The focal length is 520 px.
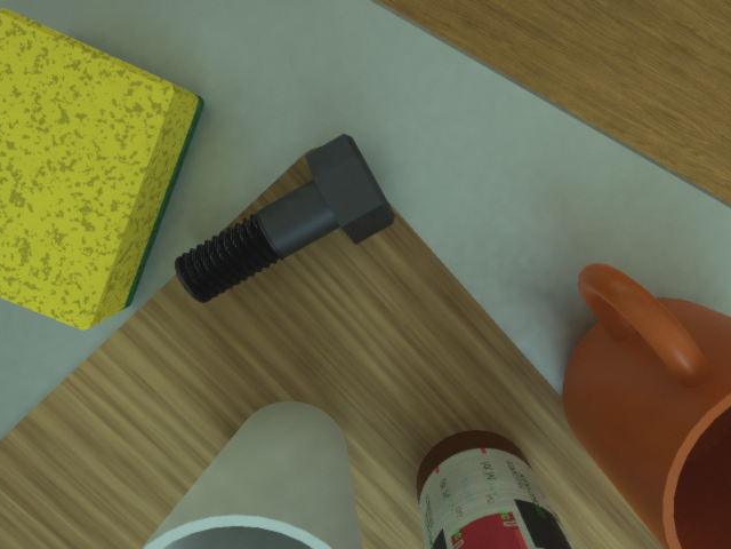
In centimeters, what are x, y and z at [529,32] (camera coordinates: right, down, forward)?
(30.7, -45.2, 97.2)

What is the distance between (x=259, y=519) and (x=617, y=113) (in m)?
1.075

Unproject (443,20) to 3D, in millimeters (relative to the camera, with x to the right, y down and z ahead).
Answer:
(146, -473, 969)

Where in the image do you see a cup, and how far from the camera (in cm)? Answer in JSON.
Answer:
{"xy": [271, 488], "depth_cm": 14.3}

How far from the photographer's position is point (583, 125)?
19.7 centimetres

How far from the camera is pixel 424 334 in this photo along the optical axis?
0.212 m

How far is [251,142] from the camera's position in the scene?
199 mm

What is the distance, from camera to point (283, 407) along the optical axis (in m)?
0.209

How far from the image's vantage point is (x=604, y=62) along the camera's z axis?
3.219ft

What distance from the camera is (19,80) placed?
6.40 inches

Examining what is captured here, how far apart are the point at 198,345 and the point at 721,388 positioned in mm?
180

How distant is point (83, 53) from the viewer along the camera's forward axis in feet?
0.528

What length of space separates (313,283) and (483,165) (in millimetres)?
81

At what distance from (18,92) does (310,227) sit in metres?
0.098

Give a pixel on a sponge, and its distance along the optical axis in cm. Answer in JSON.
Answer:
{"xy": [59, 174], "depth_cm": 16.8}

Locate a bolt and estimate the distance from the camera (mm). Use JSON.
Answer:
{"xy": [291, 222], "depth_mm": 178}

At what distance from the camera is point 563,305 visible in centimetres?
21.0
